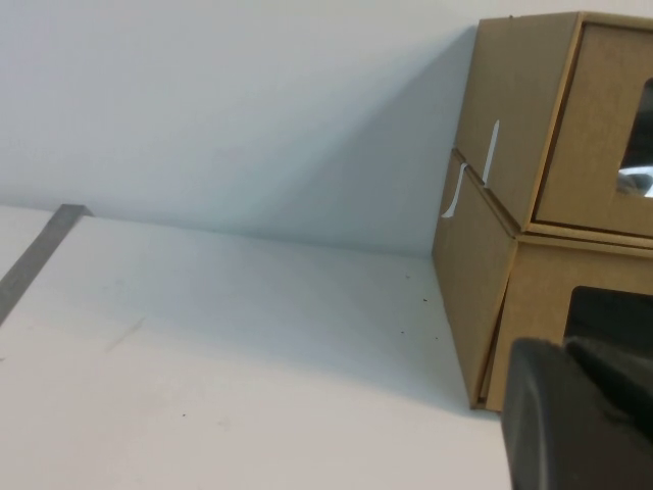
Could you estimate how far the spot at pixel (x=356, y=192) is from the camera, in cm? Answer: ~74.5 cm
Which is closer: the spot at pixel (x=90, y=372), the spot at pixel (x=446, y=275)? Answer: The spot at pixel (x=90, y=372)
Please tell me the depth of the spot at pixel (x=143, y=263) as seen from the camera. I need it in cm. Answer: ~66.8 cm
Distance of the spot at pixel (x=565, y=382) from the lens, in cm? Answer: ~9.6 cm
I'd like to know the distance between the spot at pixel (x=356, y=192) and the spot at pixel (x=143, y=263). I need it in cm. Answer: ~26.1 cm
